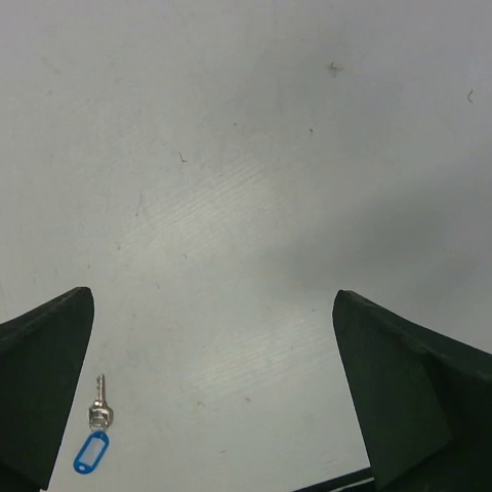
Would moving the gripper left in the camera's view bring it closer to the silver key at pixel (100, 414)?
Yes.

Would a small rightward shift of the gripper, as seen by the wrist camera, take it away from or toward the blue tag at pixel (95, 445)?
Away from.

